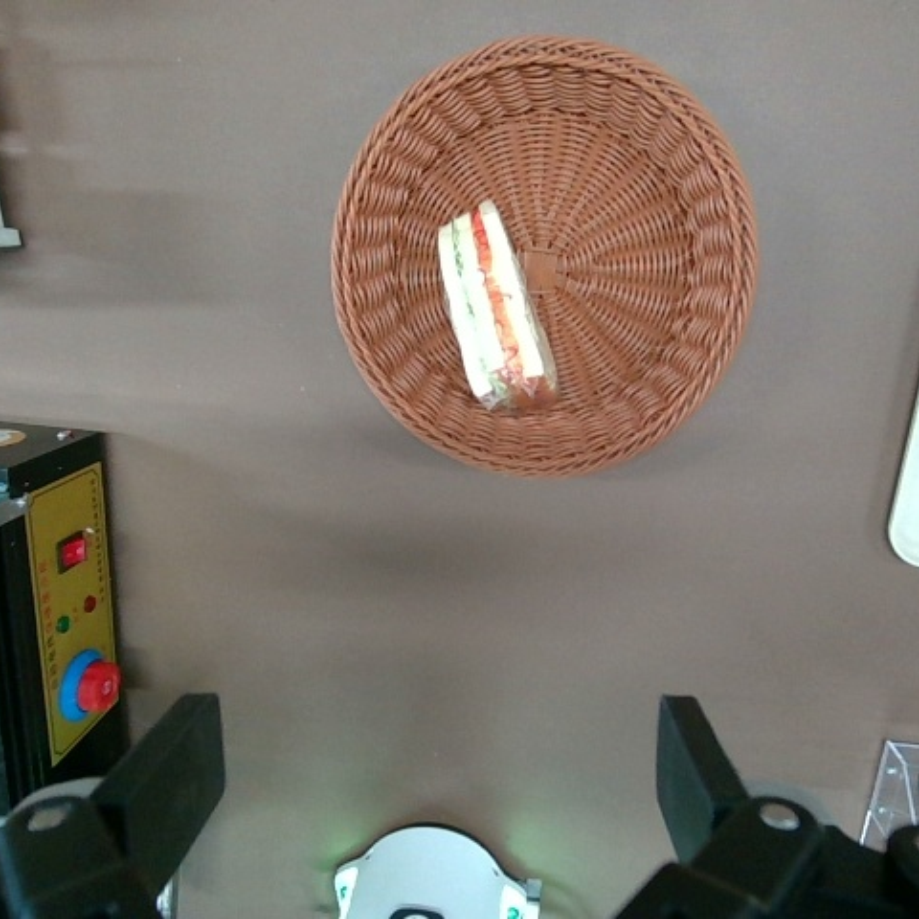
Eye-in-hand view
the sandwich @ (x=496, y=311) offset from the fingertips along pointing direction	33 centimetres
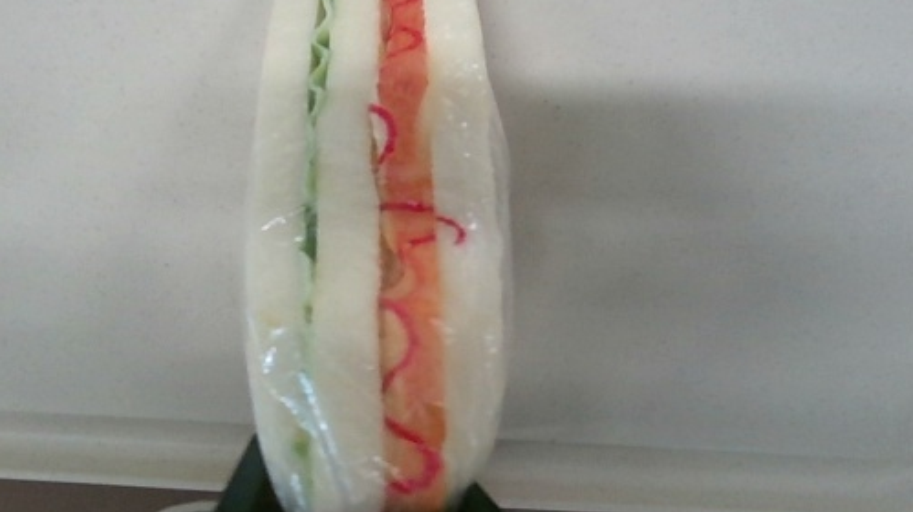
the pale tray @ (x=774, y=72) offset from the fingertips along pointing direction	4 centimetres
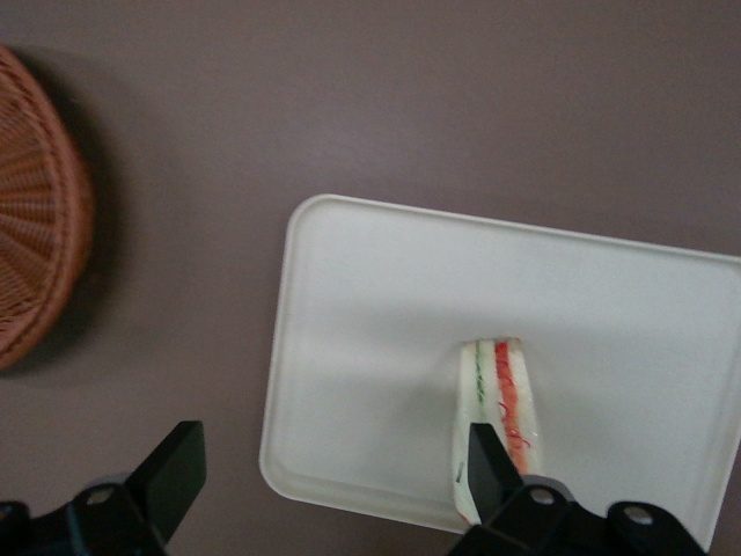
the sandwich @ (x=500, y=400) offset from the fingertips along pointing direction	15 centimetres
